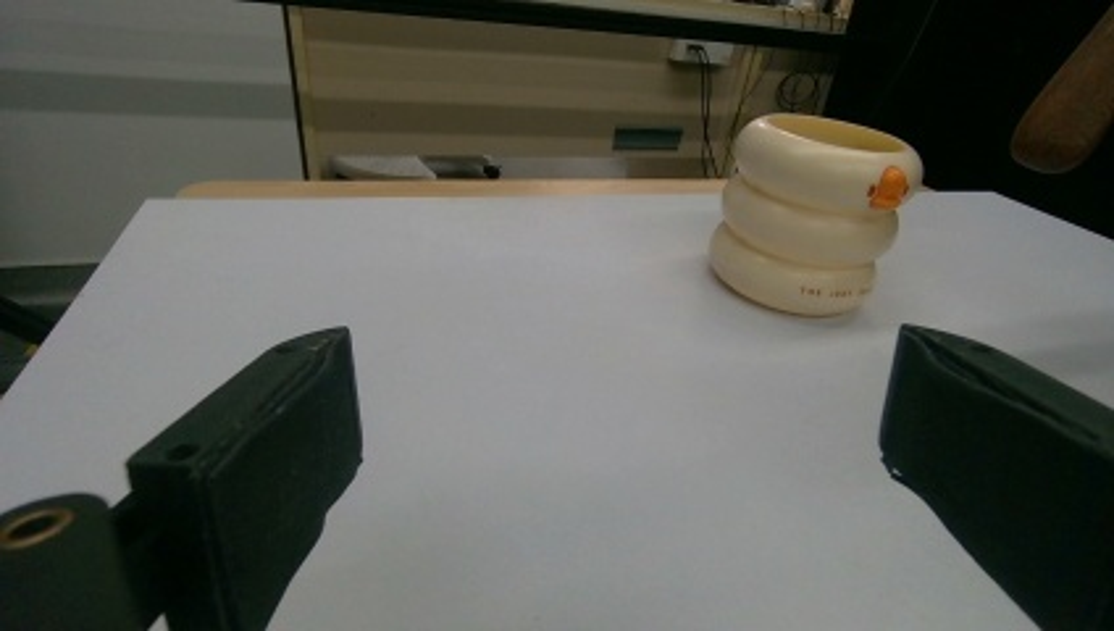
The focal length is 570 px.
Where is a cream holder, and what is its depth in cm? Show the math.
Location: (828, 174)
Opposite edges: (723, 193), (893, 237)
Apparent span = √((893 − 723)² + (237 − 193)²) = 176 px
Actual span ≈ 9.6 cm
Depth = focal length × actual span / apparent span = 570 × 9.6 / 176 = 31.1 cm
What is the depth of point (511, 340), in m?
0.283
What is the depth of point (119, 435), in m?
0.204
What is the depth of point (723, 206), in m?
0.343
